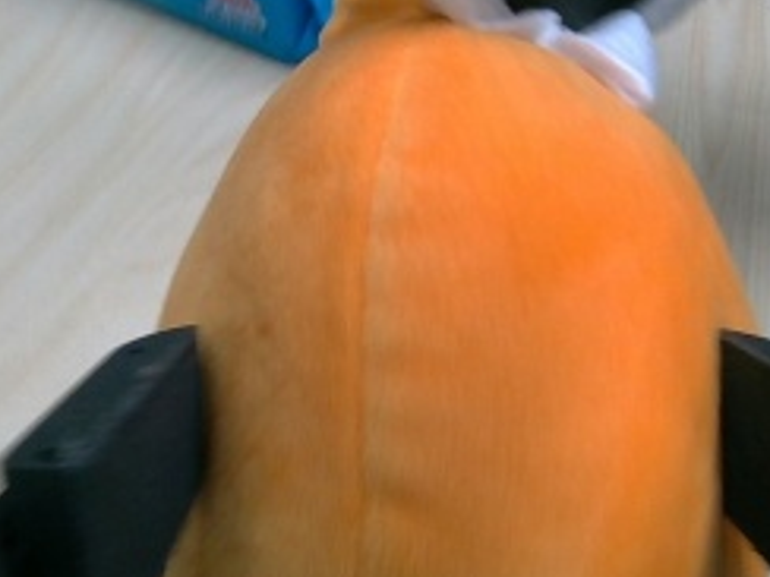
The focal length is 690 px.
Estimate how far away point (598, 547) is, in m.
0.07
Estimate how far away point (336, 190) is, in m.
0.08
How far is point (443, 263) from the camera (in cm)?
7.9
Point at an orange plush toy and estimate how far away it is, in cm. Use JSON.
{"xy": [459, 294], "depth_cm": 7.8}
